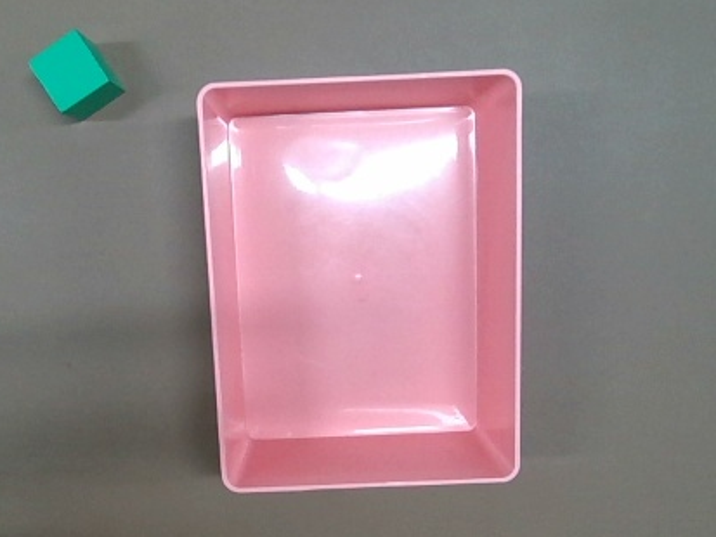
the pink tray distance from lens (cm)	60.6
estimated width of the green cube (cm)	5.4
